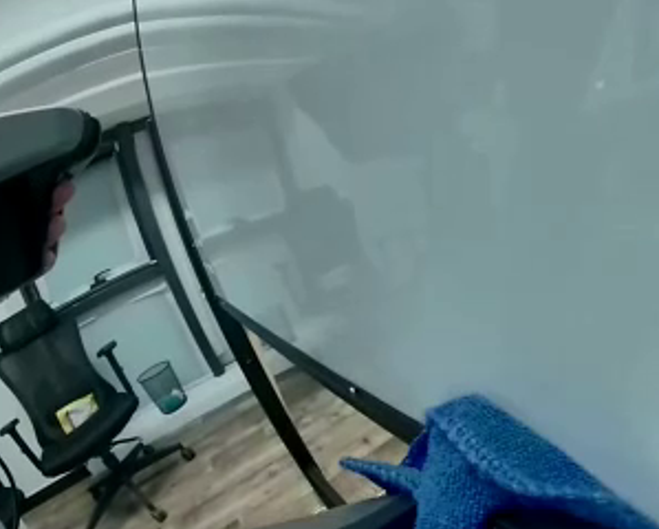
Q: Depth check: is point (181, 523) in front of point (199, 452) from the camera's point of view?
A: Yes
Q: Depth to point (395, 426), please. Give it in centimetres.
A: It's about 14.7 cm away.
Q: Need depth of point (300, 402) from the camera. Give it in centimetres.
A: Estimated at 166.2 cm.
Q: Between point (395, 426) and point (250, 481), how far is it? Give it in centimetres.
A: About 138.6 cm apart.
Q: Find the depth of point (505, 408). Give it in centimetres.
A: The depth is 8.9 cm.
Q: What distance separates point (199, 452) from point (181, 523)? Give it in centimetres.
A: Close to 44.5 cm.
